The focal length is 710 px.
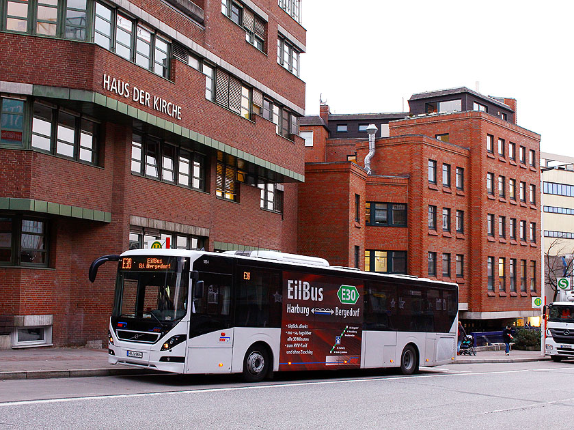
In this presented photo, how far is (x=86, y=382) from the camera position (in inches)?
570

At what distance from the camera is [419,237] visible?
149 ft

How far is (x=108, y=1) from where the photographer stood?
21.7 meters

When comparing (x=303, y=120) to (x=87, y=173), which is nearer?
(x=87, y=173)

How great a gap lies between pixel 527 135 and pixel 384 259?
19491mm

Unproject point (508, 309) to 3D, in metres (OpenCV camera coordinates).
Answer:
(16.62, 7.09, 53.23)

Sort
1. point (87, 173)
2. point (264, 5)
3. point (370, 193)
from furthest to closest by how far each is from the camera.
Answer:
point (370, 193)
point (264, 5)
point (87, 173)

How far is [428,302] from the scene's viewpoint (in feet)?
74.0

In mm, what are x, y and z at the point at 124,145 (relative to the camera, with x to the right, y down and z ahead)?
(-5209, -2227, 22934)

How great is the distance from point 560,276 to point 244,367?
6386 cm

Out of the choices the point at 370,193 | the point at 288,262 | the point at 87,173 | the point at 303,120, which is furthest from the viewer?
the point at 303,120

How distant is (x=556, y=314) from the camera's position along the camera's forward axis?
111 ft

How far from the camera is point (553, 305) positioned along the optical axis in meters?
34.0

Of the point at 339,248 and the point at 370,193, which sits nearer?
the point at 339,248

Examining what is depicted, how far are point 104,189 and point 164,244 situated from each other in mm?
3774

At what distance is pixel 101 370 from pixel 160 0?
44.5 feet

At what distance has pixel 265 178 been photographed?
108 feet

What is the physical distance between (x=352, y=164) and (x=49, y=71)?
2128 cm

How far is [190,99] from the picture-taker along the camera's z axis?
25.3m

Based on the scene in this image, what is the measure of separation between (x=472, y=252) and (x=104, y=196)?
1343 inches

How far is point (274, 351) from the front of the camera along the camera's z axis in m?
17.0

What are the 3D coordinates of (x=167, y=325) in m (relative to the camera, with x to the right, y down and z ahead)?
(-2.49, 2.31, 14.85)

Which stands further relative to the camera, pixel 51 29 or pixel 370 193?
pixel 370 193
